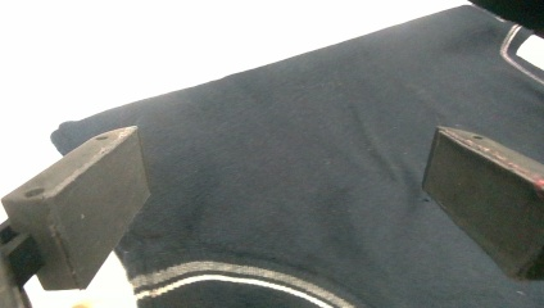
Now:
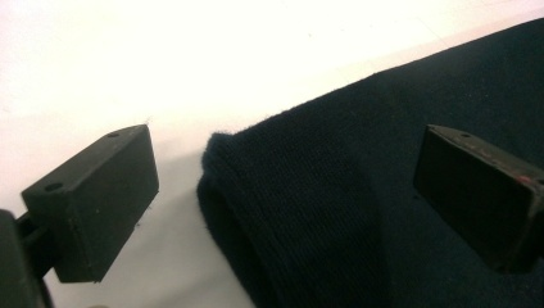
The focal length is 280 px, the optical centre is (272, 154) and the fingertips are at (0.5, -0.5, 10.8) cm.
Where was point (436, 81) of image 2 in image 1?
[286, 76]
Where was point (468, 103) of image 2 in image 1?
[321, 89]
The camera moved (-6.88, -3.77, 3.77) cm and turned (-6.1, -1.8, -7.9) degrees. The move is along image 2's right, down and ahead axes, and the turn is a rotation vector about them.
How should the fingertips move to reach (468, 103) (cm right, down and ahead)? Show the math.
In image 1: (321, 89)
Lens distortion: small
With the camera's turn undone = (321, 89) rotated by (6.1, 1.8, 7.9) degrees = (343, 65)
Shift in x = 343 - 468 = -125 px
Pixels from centre = 343 - 272 = 71 px
Depth = (focal length * move right - pixels from centre * move ahead) / shift = (280 * (-6.88) - 71 * 3.77) / (-125) = (-1926.4 - 267.67) / (-125) = -2194.07 / (-125) = 17.6 cm
Right of the camera ≈ 12.5 cm
Down from the camera ≈ -3.3 cm
Offset = (right, down, depth) - fingertips = (12.5, -3.3, 17.6) - (0.5, -0.5, 10.8) = (12.0, -2.8, 6.8) cm
Between the fingers? no
